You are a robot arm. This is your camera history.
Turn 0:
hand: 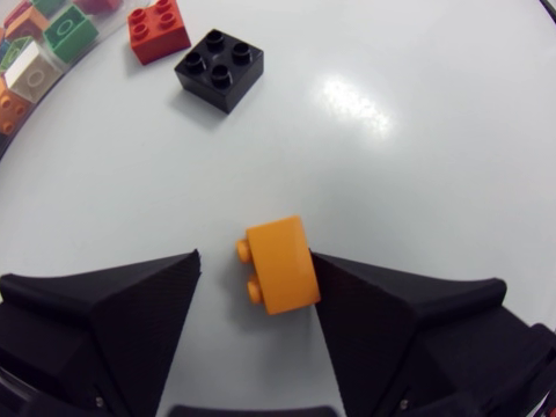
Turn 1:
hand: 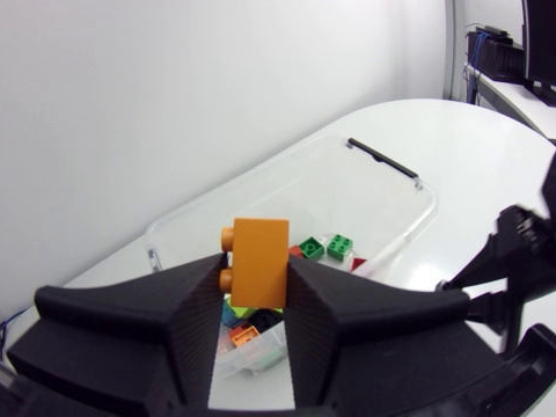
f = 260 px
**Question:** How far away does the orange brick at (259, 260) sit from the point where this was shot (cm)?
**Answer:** 9.5

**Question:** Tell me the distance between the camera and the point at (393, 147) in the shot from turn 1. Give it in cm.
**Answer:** 68.4

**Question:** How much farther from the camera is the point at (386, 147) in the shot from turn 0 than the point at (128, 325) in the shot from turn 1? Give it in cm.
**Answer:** 8.9

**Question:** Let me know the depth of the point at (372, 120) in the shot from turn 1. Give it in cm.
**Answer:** 74.5

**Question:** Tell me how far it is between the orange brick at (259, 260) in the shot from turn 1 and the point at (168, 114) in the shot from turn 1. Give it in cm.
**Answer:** 51.9

